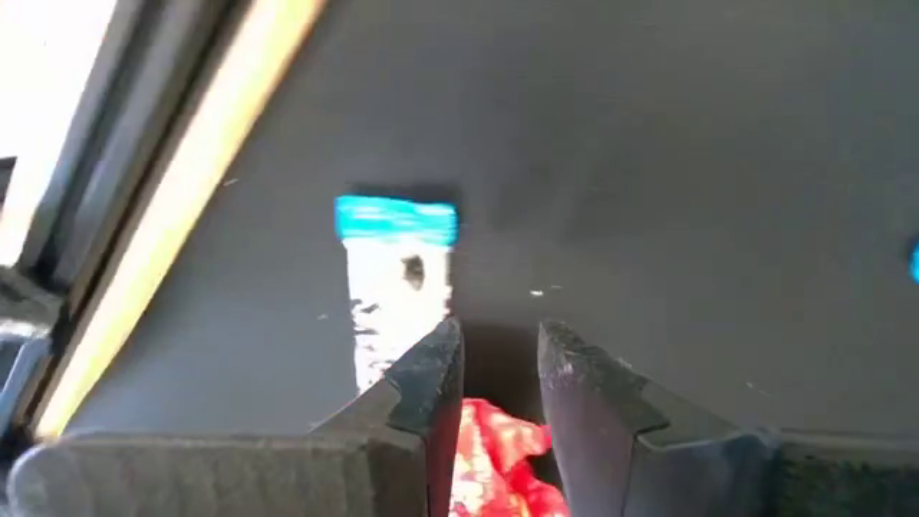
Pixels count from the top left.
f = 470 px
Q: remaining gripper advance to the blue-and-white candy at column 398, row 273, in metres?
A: Roughly 0.032m.
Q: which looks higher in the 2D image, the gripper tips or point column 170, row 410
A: The gripper tips are higher in the 2D image.
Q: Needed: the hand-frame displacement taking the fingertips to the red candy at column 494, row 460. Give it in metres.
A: Estimate: 0.001m to the left, 0.047m down and 0.013m forward.
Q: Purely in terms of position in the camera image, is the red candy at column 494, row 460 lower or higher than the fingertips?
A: The red candy at column 494, row 460 is lower in the camera image.
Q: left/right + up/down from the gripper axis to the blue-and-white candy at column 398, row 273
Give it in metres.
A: 0.029m to the left and 0.005m up to line up with the blue-and-white candy at column 398, row 273.
